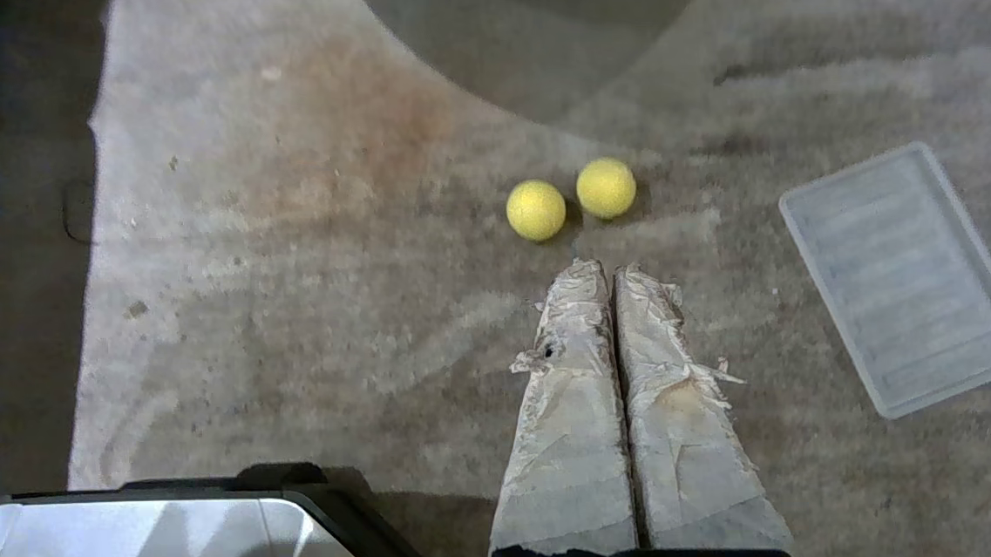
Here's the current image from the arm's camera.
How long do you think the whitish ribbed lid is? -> around 10.9 inches
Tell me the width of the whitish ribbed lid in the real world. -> around 7.4 inches
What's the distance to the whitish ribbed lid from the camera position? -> around 24.7 inches
